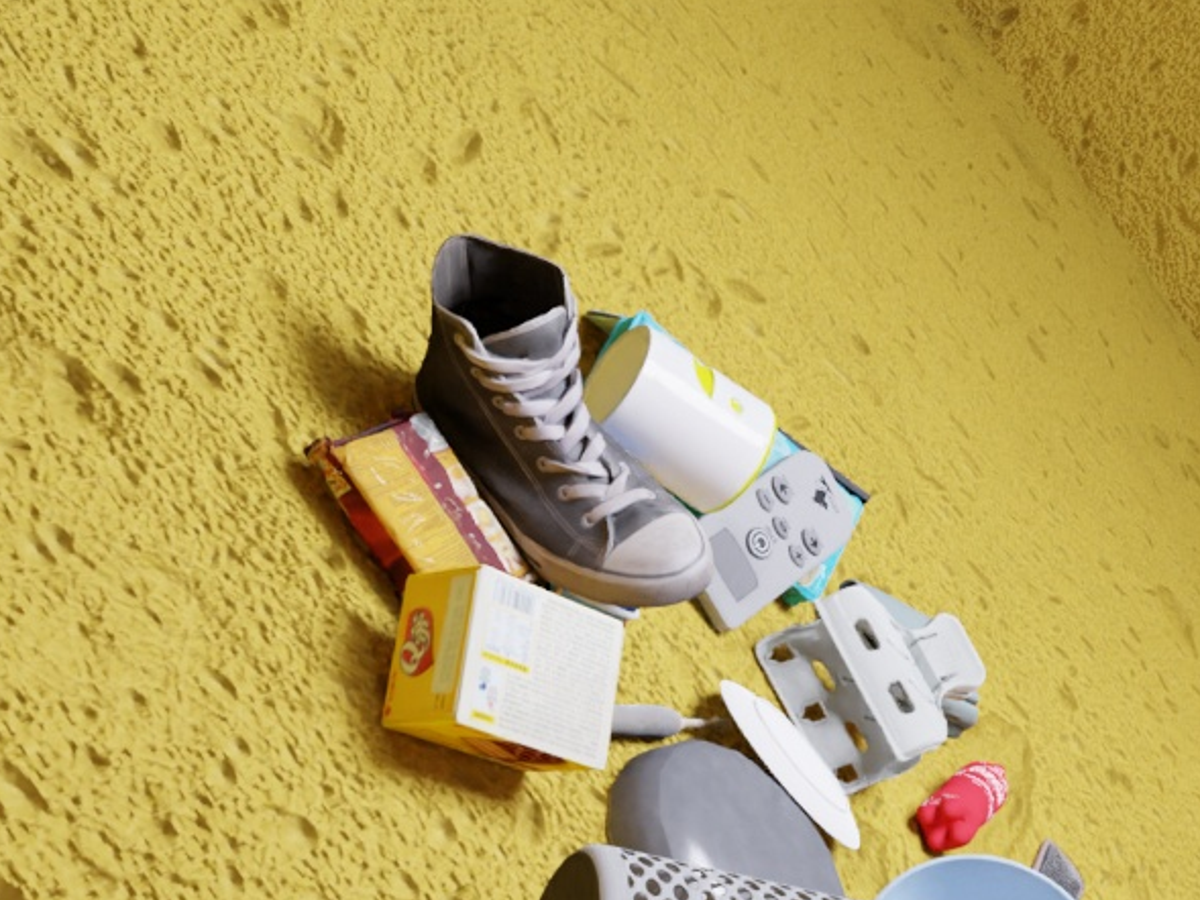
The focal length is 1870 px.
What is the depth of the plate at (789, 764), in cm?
117.4
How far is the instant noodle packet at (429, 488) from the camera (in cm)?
102.9
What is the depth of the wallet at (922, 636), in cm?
138.4
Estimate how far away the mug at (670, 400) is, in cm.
121.3
